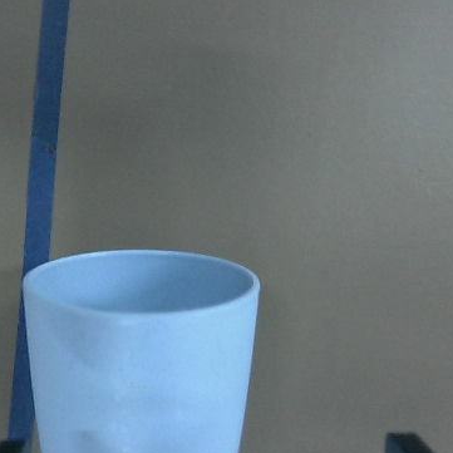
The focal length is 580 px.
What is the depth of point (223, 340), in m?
0.181
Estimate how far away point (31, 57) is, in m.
0.225
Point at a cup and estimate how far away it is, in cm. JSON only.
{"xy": [139, 335], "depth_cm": 17.0}
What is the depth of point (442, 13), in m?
0.247
